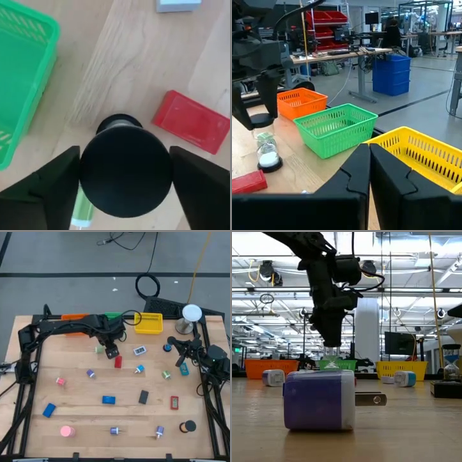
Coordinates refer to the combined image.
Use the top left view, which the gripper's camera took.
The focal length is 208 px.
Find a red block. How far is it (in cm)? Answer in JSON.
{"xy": [192, 121], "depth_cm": 17.8}
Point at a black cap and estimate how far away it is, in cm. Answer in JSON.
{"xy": [124, 172], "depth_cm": 9.5}
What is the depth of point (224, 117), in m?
0.176
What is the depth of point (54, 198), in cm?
6.7
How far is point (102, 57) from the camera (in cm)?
19.3
